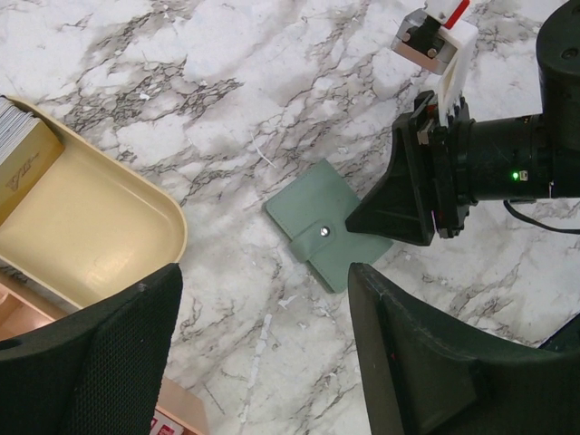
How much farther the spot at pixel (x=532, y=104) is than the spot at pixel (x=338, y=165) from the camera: 8.2 cm.
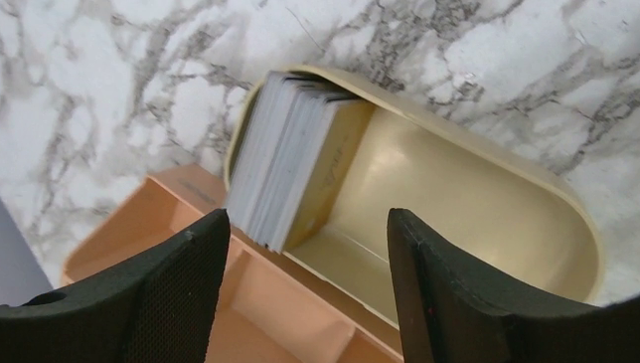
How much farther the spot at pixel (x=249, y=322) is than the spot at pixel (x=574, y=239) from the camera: 7.3 cm.
